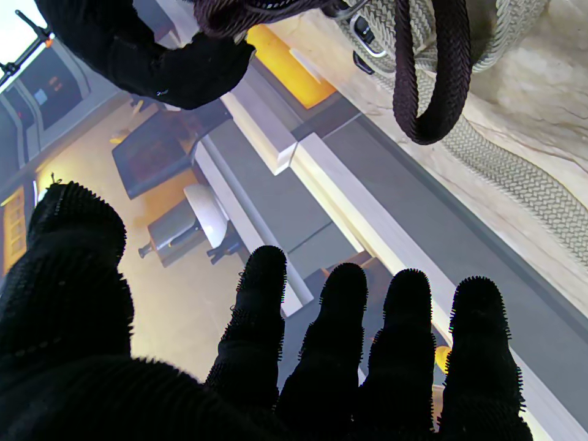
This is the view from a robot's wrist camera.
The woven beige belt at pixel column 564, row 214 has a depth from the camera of 0.242 m.
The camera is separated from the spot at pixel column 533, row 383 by 0.340 m.
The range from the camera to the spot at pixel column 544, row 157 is 0.238 m.
